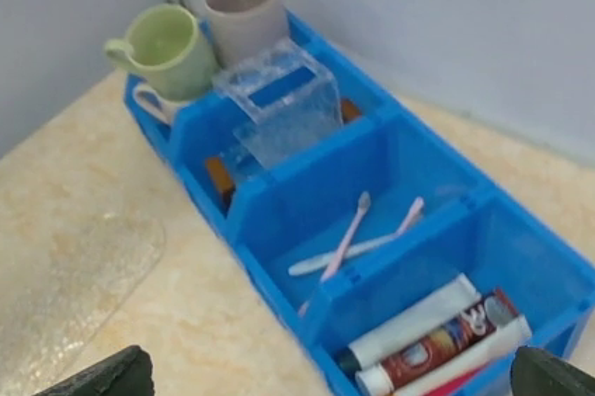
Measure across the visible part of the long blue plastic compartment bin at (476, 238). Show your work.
Physical size ≈ 24.5 cm
Edge pixels: (257, 289), (444, 141)
Size in pixels = sqrt((444 - 257)^2 + (289 - 141)^2) = 238 px
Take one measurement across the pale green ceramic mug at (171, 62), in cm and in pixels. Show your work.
Physical size ≈ 10.9 cm
Edge pixels: (136, 19), (198, 95)
Size in pixels = sqrt((198 - 136)^2 + (95 - 19)^2) = 98 px
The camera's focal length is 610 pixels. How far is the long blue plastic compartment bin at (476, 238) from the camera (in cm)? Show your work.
Depth = focal length * physical size / size in pixels = 610 * 24.5 / 238 = 62.8 cm
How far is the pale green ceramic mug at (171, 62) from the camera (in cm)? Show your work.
Depth = focal length * physical size / size in pixels = 610 * 10.9 / 98 = 67.8 cm
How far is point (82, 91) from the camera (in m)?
0.973
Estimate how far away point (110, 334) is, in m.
0.669
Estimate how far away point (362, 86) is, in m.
0.694
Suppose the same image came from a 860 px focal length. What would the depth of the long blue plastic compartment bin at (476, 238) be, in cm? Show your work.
Depth = focal length * physical size / size in pixels = 860 * 24.5 / 238 = 88.5 cm
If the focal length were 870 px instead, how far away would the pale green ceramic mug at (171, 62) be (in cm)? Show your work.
Depth = focal length * physical size / size in pixels = 870 * 10.9 / 98 = 96.8 cm
